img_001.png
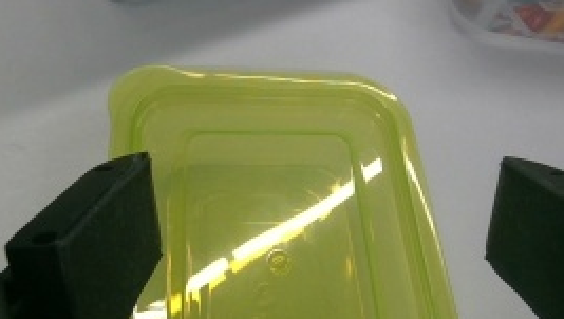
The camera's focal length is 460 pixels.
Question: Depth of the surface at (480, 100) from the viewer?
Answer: 10.1 in.

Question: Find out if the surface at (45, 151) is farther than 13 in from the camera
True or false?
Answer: False.

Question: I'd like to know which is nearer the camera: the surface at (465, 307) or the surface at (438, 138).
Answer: The surface at (465, 307).

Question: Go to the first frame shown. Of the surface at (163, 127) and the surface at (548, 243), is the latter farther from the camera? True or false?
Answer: False.

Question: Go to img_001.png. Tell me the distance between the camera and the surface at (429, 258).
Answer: 6.0 in.

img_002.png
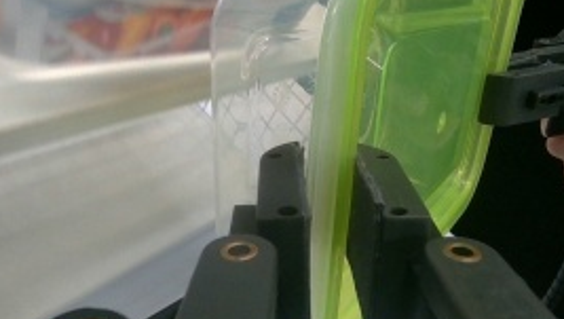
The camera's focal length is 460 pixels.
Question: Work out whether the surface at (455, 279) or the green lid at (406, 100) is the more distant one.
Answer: The green lid at (406, 100).

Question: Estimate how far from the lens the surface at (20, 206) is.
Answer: 14.3 in.

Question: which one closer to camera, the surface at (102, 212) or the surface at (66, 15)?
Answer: The surface at (102, 212).

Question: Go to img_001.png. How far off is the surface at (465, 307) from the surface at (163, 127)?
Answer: 5.8 in.

